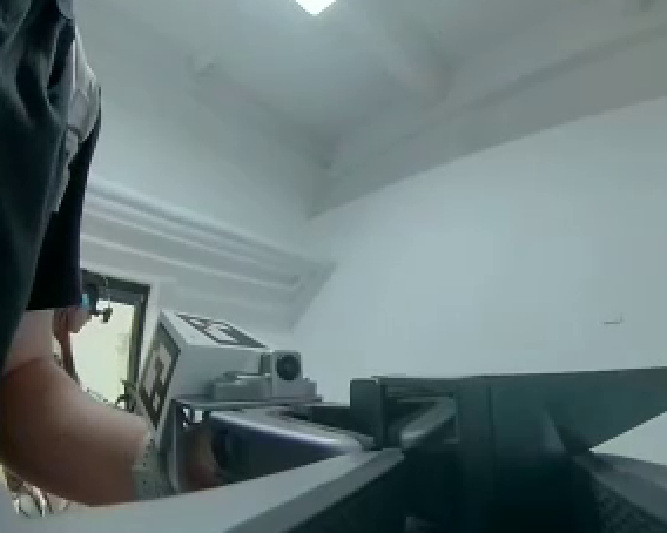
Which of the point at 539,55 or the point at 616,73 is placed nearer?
the point at 616,73

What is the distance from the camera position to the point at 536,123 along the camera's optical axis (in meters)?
1.80

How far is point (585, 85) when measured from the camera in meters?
1.61

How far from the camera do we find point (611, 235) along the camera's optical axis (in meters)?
1.26

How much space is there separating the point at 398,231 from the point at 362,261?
352 mm

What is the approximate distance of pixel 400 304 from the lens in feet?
7.16

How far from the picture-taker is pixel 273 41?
2.49 metres

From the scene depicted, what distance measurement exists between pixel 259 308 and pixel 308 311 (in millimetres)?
378

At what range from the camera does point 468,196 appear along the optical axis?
78.54 inches

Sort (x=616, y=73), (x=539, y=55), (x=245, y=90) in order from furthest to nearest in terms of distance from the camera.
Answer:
(x=245, y=90), (x=539, y=55), (x=616, y=73)

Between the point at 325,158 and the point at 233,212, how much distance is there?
1.05 metres

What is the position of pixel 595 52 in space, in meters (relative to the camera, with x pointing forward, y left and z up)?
(1.586, -1.487, 1.395)

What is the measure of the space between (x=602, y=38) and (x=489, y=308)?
189.4 centimetres

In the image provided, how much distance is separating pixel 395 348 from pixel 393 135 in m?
1.68

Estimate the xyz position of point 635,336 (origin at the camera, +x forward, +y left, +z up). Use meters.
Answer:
(1.088, -1.219, -0.309)

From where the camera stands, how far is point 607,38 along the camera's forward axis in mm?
1532

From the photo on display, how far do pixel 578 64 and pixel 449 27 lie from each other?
37.77 inches

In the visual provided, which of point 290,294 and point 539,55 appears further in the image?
point 290,294

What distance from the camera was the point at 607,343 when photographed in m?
1.18

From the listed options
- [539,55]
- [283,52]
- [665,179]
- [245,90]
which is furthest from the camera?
[245,90]

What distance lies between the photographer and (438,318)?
1.93 metres

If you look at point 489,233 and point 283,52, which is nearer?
point 489,233

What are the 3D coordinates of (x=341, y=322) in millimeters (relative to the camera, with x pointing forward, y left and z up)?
(2565, -49, -395)
